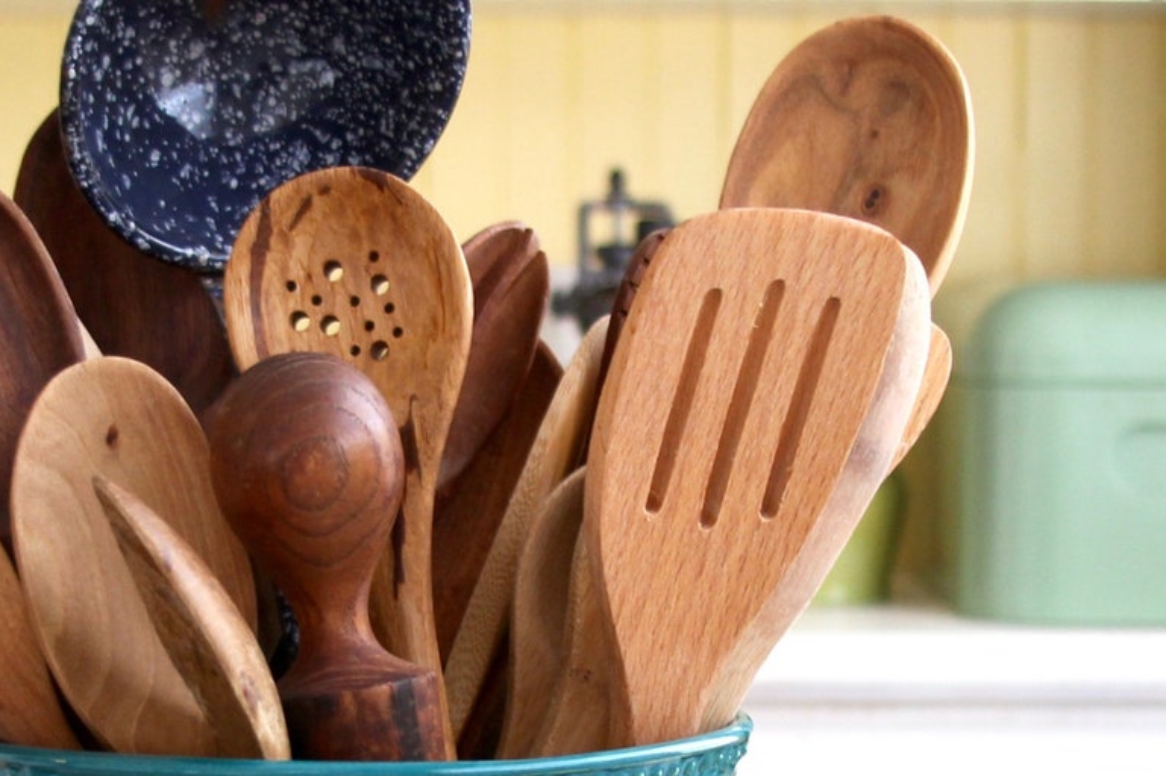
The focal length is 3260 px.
The physical width of the slotted wooden spatula located at [742, 444] comes out to 6.1 centimeters.
A gripper closing on the wooden slotted spoon located at [376, 323] needs an opening of about 5.3 centimeters.
The distance from the camera to the slotted wooden spatula located at [742, 444] is 69.3 centimeters.
From the lens, the wooden slotted spoon located at [376, 323] is about 74.2 centimeters away.
From the wooden pestle located at [326, 549] to the wooden slotted spoon located at [376, 323] it is 8.1 centimeters.
